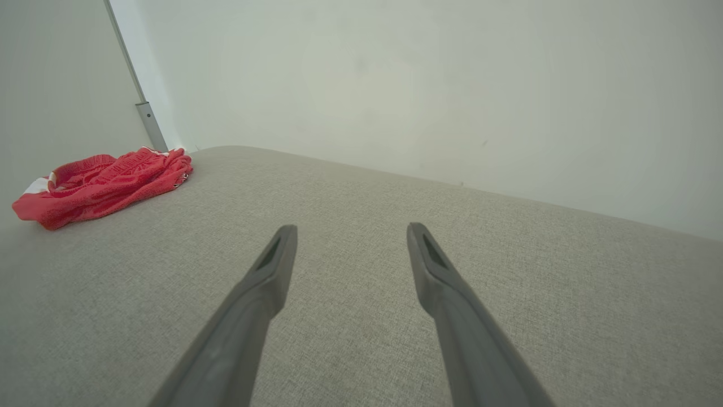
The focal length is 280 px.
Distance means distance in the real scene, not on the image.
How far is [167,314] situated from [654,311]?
1.086ft

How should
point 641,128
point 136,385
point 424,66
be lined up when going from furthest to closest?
point 424,66 > point 641,128 > point 136,385

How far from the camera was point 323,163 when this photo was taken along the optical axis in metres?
0.44

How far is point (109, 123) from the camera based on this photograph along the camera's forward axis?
0.86m

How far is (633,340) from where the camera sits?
0.511 feet

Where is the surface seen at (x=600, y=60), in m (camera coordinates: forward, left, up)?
(0.366, -0.334, 0.197)

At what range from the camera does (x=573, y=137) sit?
42.2 centimetres

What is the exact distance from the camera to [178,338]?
175 millimetres

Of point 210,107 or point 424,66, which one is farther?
point 210,107

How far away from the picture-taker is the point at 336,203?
304 mm

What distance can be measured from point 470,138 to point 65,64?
1099mm

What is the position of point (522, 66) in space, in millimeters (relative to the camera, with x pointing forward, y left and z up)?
(418, -251, 210)

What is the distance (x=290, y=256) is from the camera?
93 millimetres

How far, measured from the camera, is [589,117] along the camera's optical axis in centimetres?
40.1

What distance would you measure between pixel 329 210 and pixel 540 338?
20.4 centimetres

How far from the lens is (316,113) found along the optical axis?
26.39 inches

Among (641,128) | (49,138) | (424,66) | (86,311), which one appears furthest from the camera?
(49,138)

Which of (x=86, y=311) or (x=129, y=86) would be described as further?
(x=129, y=86)

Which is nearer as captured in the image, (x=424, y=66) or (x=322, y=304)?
(x=322, y=304)

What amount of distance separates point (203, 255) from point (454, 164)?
1.518 ft

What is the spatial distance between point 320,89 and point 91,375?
1.974 feet

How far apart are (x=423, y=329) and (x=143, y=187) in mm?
361

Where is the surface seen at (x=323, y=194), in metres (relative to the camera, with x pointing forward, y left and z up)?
(0.326, 0.042, 0.010)
